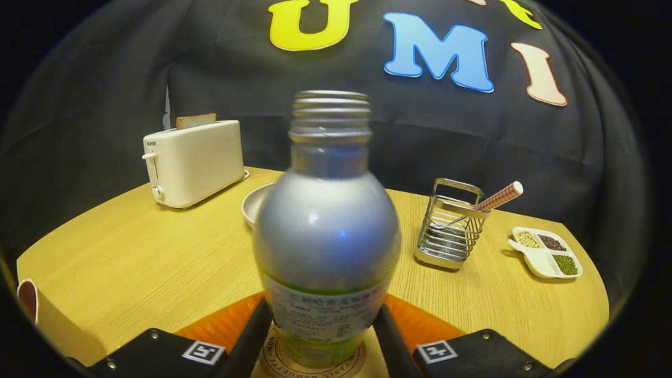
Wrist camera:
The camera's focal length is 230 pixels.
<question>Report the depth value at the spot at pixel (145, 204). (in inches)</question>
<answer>Approx. 14.9in.</answer>
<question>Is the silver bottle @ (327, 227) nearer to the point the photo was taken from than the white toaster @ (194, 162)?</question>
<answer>Yes.</answer>
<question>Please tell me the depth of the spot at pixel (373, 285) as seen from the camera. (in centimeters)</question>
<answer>Approx. 7.8cm.</answer>
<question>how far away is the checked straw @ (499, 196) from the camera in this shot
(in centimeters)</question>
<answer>Approx. 18.0cm.</answer>
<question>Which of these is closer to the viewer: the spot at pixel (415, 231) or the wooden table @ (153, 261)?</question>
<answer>The wooden table @ (153, 261).</answer>
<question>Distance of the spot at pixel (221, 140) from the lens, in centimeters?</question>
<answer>Approx. 43.8cm.</answer>
